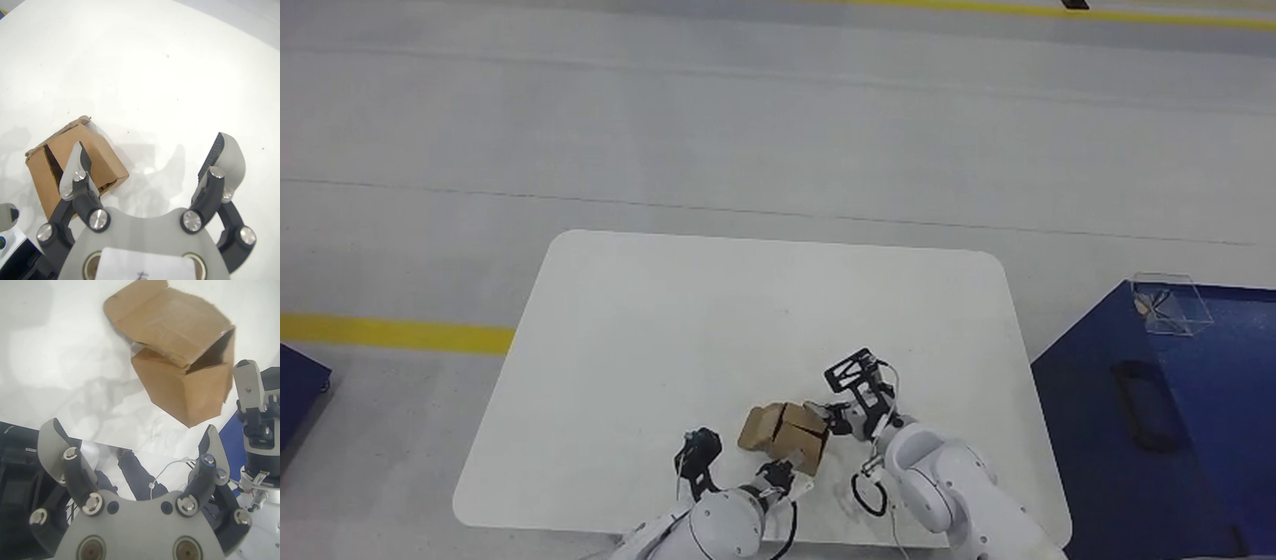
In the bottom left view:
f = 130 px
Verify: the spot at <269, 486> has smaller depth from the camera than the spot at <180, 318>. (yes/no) no
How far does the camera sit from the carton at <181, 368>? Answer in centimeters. 9.8
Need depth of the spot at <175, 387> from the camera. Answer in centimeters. 11.6
